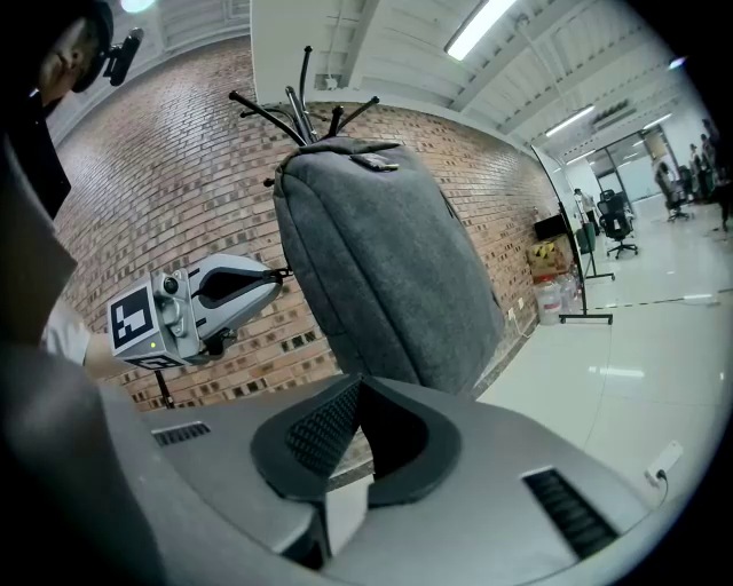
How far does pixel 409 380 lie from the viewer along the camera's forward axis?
0.480 ft

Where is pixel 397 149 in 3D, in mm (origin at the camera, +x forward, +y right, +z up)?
(242, 57, 235)

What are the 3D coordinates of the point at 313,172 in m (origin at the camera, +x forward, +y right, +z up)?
(0.167, -0.056, 0.129)

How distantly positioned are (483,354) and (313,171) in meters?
0.293

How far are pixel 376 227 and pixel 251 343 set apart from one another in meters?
0.773

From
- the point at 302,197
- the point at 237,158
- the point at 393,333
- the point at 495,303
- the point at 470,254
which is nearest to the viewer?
the point at 393,333

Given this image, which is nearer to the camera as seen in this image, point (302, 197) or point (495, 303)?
point (302, 197)

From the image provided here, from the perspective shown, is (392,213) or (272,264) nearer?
(392,213)

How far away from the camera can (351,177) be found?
0.546 feet

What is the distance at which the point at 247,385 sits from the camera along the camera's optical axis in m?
0.629

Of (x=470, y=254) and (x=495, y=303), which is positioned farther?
(x=495, y=303)

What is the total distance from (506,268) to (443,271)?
1650 millimetres

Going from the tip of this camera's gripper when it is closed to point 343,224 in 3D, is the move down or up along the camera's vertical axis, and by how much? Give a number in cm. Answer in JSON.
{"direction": "up", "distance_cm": 11.3}

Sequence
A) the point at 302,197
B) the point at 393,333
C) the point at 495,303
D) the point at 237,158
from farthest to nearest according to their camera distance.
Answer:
the point at 237,158
the point at 495,303
the point at 302,197
the point at 393,333

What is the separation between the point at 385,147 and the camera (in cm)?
24.8

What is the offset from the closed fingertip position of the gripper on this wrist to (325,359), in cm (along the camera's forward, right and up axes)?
(64.4, -16.9, -27.9)

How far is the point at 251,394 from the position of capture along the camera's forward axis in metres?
0.628

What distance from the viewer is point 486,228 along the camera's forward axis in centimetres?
123.9

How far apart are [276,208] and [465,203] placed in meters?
1.480

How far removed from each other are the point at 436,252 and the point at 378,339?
4.14 inches

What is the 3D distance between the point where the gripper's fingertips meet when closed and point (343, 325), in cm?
5.6

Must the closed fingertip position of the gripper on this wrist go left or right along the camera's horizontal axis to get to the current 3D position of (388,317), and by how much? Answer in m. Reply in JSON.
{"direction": "right", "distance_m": 0.029}

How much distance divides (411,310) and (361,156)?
8.85 inches

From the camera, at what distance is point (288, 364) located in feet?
2.285

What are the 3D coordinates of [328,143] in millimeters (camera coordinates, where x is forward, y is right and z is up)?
(206, -52, 212)

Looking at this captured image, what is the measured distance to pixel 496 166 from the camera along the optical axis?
1517mm

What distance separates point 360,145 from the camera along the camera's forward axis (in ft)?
0.784
